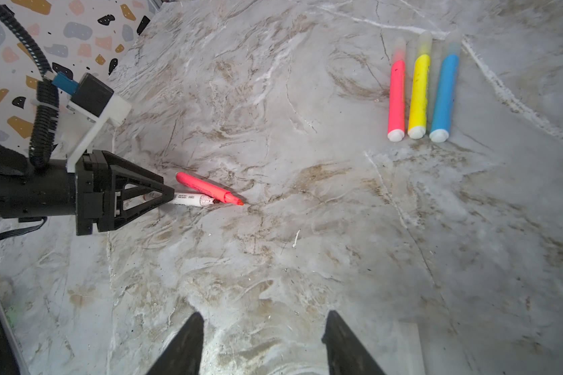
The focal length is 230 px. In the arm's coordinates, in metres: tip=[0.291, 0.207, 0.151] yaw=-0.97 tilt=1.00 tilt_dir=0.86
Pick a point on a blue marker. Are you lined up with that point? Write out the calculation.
Blue marker: pixel (440, 130)
Spot straight below the gripper: (316, 322)
Gap right in the picture ≈ 0.138 m
Gap up in the picture ≈ 0.152 m
Picture right, in the arm's axes = (cos(yaw), sin(yaw)) = (cos(-0.97), sin(-0.97)) = (0.565, -0.825)
Picture up, in the arm's axes = (-sin(yaw), cos(yaw)) = (0.825, 0.565)
Move = gap right × picture right + gap up × picture up = 0.138 × (0.565, -0.825) + 0.152 × (0.825, 0.565) = (0.203, -0.028) m
Target = tip + move = (0.291, 0.207) + (0.203, -0.028) = (0.494, 0.179) m
Length of the move = √(0.203² + (-0.028)²) = 0.205 m
Lined up (within 0.02 m)? 0.205 ≥ 0.02, so no
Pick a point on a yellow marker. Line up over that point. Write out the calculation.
Yellow marker: pixel (424, 43)
Spot straight below the gripper: (316, 322)
Gap right in the picture ≈ 0.160 m
Gap up in the picture ≈ 0.270 m
Picture right, in the arm's axes = (cos(yaw), sin(yaw)) = (cos(-0.97), sin(-0.97)) = (0.565, -0.825)
Picture up, in the arm's axes = (-sin(yaw), cos(yaw)) = (0.825, 0.565)
Move = gap right × picture right + gap up × picture up = 0.160 × (0.565, -0.825) + 0.270 × (0.825, 0.565) = (0.313, 0.021) m
Target = tip + move = (0.291, 0.207) + (0.313, 0.021) = (0.604, 0.228) m
Length of the move = √(0.313² + 0.021²) = 0.314 m
Already lined up (within 0.02 m)? 0.314 ≥ 0.02, so no
